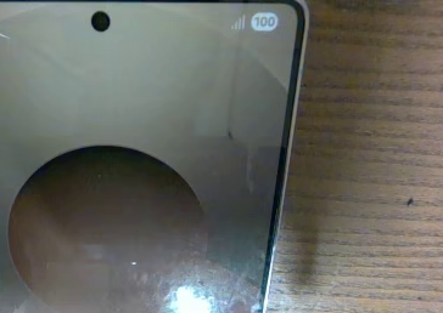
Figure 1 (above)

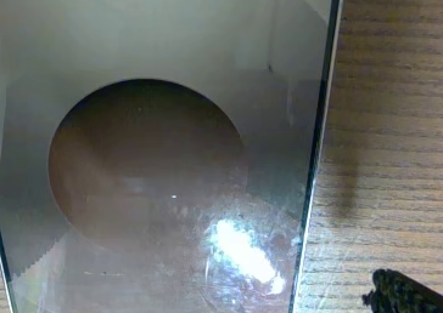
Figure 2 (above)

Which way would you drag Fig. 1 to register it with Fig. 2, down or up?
Up.
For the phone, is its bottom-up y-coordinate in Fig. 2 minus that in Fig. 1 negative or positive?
Positive.
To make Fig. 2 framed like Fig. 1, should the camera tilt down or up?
Up.
